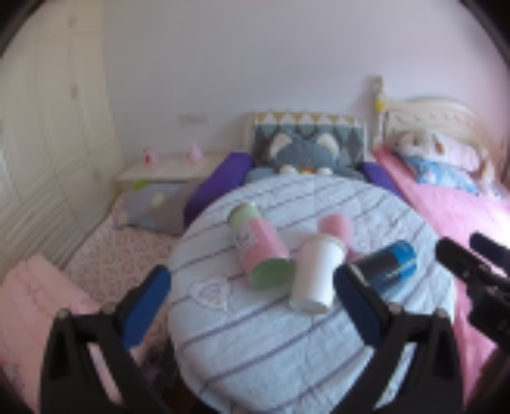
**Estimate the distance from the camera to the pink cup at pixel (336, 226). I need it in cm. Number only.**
28.6

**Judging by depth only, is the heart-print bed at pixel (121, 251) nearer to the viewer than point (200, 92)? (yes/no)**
yes

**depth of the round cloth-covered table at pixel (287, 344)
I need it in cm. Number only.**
19.4

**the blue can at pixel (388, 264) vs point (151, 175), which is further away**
point (151, 175)

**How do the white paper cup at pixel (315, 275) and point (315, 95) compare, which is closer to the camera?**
white paper cup at pixel (315, 275)

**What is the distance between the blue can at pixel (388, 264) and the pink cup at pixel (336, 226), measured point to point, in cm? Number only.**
10.3

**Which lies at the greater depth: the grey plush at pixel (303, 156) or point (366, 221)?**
grey plush at pixel (303, 156)

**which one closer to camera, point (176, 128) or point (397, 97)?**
point (397, 97)

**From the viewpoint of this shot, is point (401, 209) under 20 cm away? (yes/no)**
no

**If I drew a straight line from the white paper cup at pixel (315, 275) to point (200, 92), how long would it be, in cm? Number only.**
140.9

